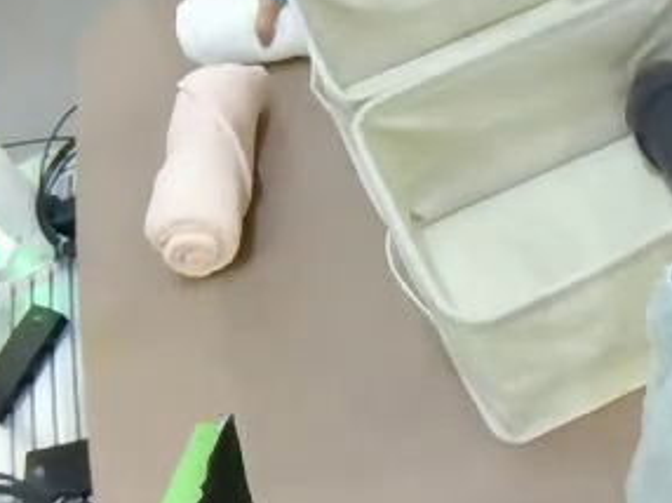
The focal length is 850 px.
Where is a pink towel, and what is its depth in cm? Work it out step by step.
Position in the image: (205, 182)
Edges: (168, 158), (250, 178)
Size in pixels = √((250 - 168)² + (178 - 158)²) = 84 px
Actual size ≈ 7.4 cm
Depth = focal length × actual size / size in pixels = 850 × 7.4 / 84 = 74.9 cm
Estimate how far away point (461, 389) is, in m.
0.589
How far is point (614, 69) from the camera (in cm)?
65.8
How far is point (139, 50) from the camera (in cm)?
100.1
